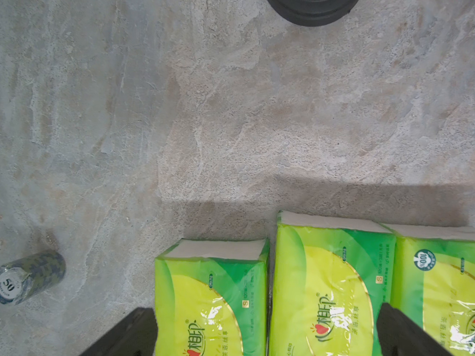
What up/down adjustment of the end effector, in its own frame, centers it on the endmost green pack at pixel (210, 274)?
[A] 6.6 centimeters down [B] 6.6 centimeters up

A

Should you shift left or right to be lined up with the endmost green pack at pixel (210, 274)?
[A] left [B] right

A

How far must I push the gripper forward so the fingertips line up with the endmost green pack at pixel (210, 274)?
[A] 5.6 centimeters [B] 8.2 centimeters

B

